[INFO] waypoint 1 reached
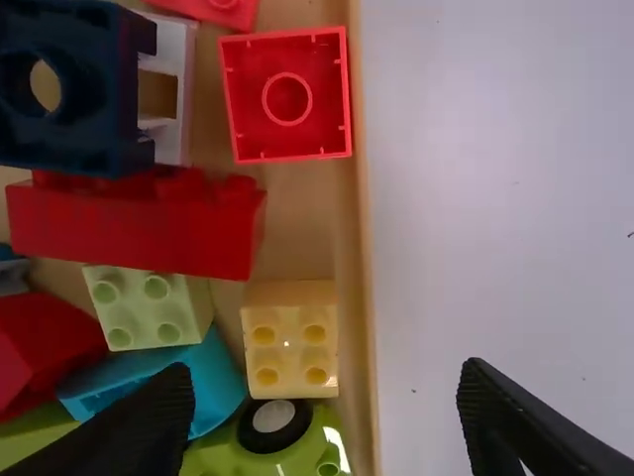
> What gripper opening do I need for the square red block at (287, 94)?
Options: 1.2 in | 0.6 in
1.2 in
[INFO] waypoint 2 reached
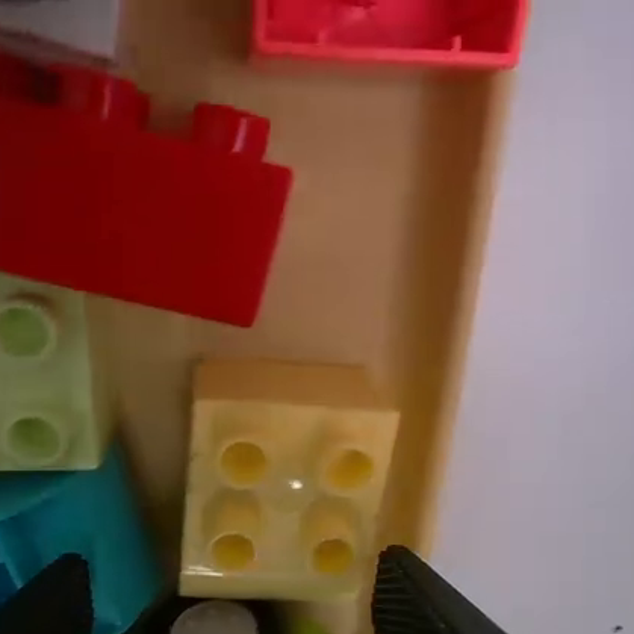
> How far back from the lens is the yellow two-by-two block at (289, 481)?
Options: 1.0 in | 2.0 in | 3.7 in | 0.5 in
3.7 in
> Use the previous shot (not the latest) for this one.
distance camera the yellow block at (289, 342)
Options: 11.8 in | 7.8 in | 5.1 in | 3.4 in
5.1 in
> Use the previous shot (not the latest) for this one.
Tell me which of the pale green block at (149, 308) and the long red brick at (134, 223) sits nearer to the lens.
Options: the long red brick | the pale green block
the long red brick
